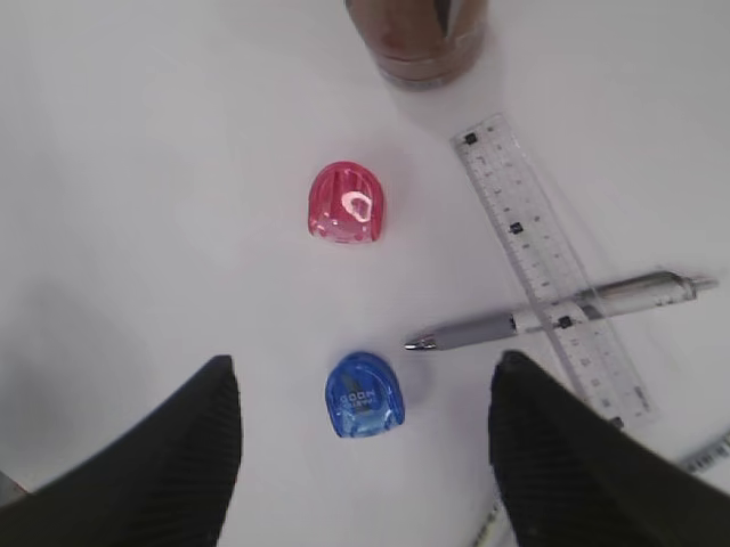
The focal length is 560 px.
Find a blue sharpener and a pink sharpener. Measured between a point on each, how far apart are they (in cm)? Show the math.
Blue sharpener: at (363, 396), depth ≈ 28.0 cm
Pink sharpener: at (347, 204), depth ≈ 27.8 cm
Offset in the image plane ≈ 9.6 cm
Depth offset = 28.0 - 27.8 = 0.2 cm
Distance = √(offset in the image plane² + depth offset²) = √(9.6² + 0.2²) = 9.6 cm
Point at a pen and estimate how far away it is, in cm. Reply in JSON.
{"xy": [479, 329], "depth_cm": 27.8}
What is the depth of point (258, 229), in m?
0.307
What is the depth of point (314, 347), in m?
0.304
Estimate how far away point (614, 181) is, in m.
0.272
